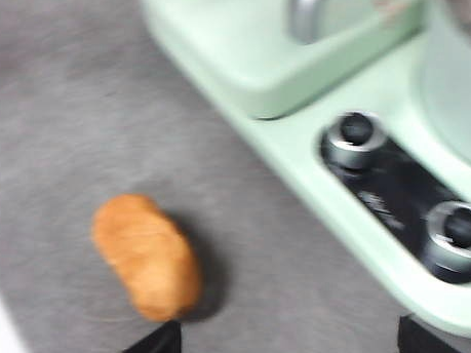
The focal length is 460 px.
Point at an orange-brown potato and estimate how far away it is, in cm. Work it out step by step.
Position in the image: (140, 242)
Edges: (112, 198), (186, 312)
Span in the image = √((186 - 112)² + (312 - 198)²) = 136 px
Actual span ≈ 9.2 cm
Distance from the camera = focal length × actual span / span in the image = 460 × 9.2 / 136 = 31.1 cm
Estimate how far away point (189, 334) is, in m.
0.31
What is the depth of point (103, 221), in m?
0.30
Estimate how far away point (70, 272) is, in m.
0.33
